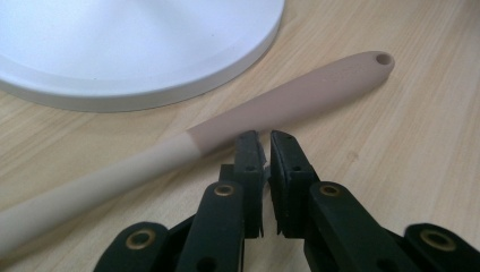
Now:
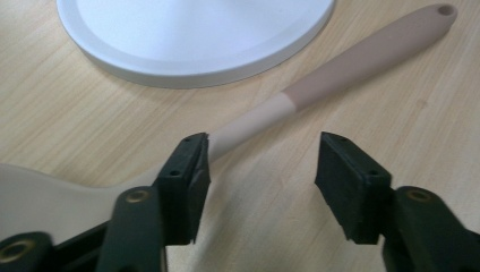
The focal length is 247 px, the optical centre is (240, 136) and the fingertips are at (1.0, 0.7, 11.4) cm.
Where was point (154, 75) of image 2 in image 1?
[42, 92]
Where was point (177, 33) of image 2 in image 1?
[86, 45]
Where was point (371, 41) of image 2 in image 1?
[304, 81]
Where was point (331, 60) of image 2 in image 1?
[257, 97]
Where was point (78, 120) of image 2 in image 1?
out of view
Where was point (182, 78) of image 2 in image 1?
[78, 99]
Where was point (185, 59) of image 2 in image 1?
[86, 76]
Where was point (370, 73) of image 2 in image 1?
[300, 116]
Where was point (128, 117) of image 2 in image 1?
out of view
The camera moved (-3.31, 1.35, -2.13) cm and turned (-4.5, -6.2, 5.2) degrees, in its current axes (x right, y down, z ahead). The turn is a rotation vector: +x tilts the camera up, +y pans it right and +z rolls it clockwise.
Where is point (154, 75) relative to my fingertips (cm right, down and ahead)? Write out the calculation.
Same point in image 1: (42, 92)
Lens distortion: small
Corrected for the turn = (42, 92) rotated by (4.5, 6.2, -5.2) degrees = (77, 92)
Disparity in x = 77 − 154 = -77 px
Pixels from centre = 77 − 240 = -163 px
Depth = (focal length × move right − pixels from centre × move ahead) / disparity = (247 × (-3.31) − (-163) × (-2.13)) / (-77) = (-817.57 − 347.19) / (-77) = -1164.76 / (-77) = 15.1 cm
Right of the camera = (x − centre x) × depth / focal length = (154 − 240) × 15.1 / 247 = -5.3 cm
Down from the camera = (y − centre y) × depth / focal length = (75 − 136) × 15.1 / 247 = -3.7 cm
Offset = (right, down, depth) − fingertips = (-5.3, -3.7, 15.1) − (1.0, 0.7, 11.4) = (-6.3, -4.4, 3.7) cm
If I closed now, would that point be between the fingertips? no
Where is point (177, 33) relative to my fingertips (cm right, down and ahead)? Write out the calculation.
Same point in image 1: (86, 45)
Lens distortion: small
Corrected for the turn = (86, 45) rotated by (4.5, 6.2, -5.2) degrees = (109, 42)
Disparity in x = 109 − 177 = -68 px
Pixels from centre = 109 − 240 = -131 px
Depth = (focal length × move right − pixels from centre × move ahead) / disparity = (247 × (-3.31) − (-131) × (-2.13)) / (-68) = (-817.57 − 279.03) / (-68) = -1096.6 / (-68) = 16.1 cm
Right of the camera = (x − centre x) × depth / focal length = (177 − 240) × 16.1 / 247 = -4.1 cm
Down from the camera = (y − centre y) × depth / focal length = (33 − 136) × 16.1 / 247 = -6.7 cm
Offset = (right, down, depth) − fingertips = (-4.1, -6.7, 16.1) − (1.0, 0.7, 11.4) = (-5.1, -7.4, 4.7) cm
If I closed now, would that point be between the fingertips? no
